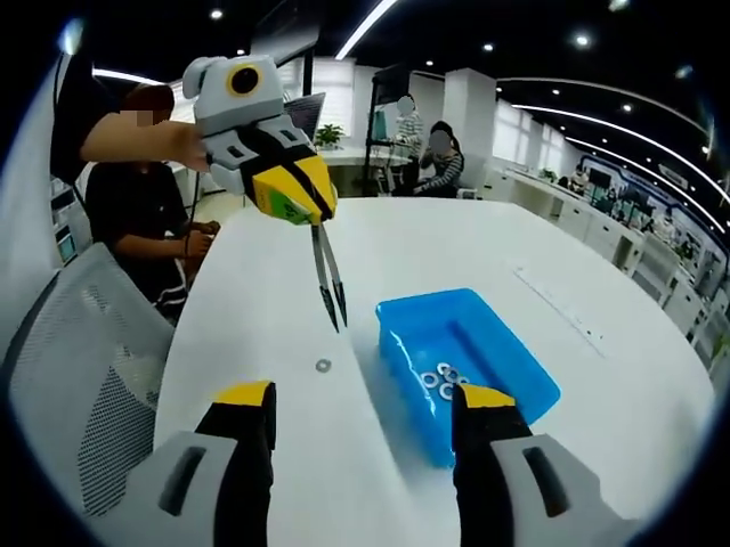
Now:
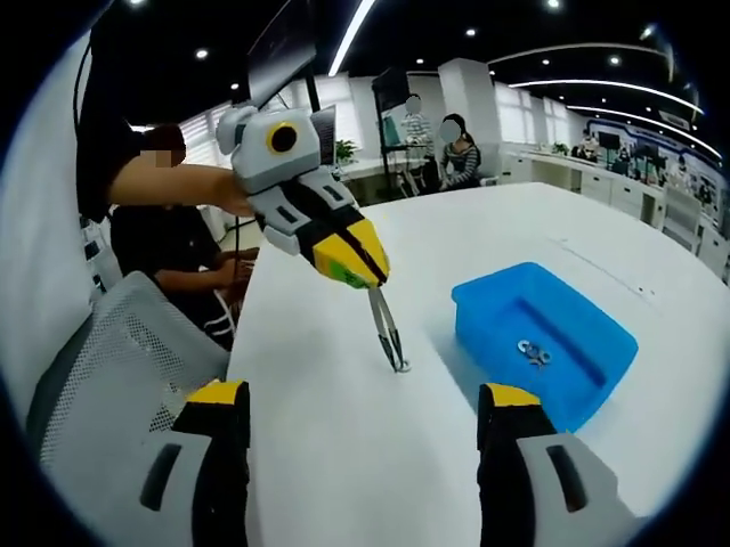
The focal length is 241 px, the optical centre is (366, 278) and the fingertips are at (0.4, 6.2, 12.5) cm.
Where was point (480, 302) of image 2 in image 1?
[406, 321]
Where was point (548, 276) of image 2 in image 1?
[482, 305]
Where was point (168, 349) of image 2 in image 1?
[122, 319]
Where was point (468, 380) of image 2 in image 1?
[381, 392]
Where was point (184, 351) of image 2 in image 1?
[135, 323]
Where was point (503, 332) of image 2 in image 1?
[426, 352]
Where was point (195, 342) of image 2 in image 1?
[146, 315]
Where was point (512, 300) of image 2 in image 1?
[444, 323]
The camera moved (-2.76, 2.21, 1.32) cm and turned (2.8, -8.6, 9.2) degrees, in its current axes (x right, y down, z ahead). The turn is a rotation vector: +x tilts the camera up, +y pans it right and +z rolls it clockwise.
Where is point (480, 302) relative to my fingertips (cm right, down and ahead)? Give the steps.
Same point in image 1: (406, 321)
Lens distortion: too large to triangulate
Depth by eye: about 22.7 cm
Right of the camera: about 11.7 cm
Down from the camera: about 2.5 cm
Offset = (right, down, depth) - fingertips = (11.7, 2.5, 22.7) - (0.4, 6.2, 12.5) = (11.3, -3.7, 10.2) cm
Is that point where the fingertips would close? no
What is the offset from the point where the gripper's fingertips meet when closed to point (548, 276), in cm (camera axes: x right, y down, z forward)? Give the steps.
Same point in image 1: (482, 305)
Lens distortion: too large to triangulate
Depth by eye: about 20.7 cm
Right of the camera: about 19.7 cm
Down from the camera: about -0.2 cm
Offset = (right, down, depth) - fingertips = (19.7, -0.2, 20.7) - (0.4, 6.2, 12.5) = (19.3, -6.4, 8.2) cm
Is that point where the fingertips would close? no
